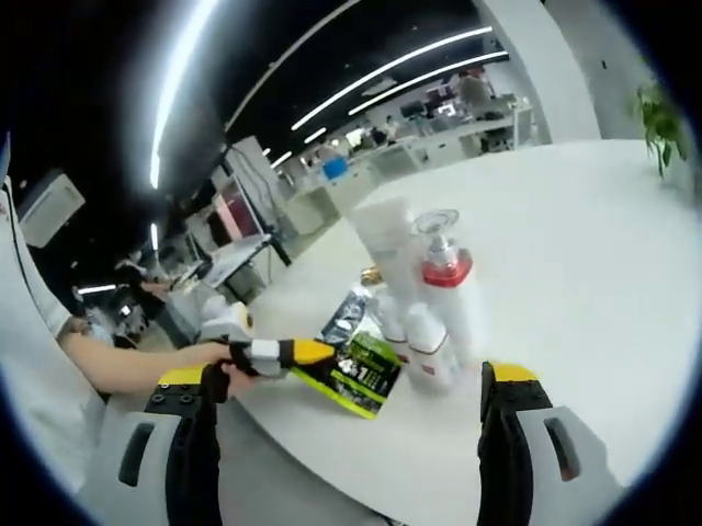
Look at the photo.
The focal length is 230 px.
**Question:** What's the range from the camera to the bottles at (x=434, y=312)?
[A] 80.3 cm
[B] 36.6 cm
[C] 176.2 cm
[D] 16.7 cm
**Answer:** D

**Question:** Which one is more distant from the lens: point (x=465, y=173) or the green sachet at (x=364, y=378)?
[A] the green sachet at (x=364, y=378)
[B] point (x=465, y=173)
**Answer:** B

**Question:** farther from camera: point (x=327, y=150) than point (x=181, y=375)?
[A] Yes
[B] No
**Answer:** A

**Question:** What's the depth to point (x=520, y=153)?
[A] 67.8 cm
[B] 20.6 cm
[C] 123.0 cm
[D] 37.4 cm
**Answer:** A

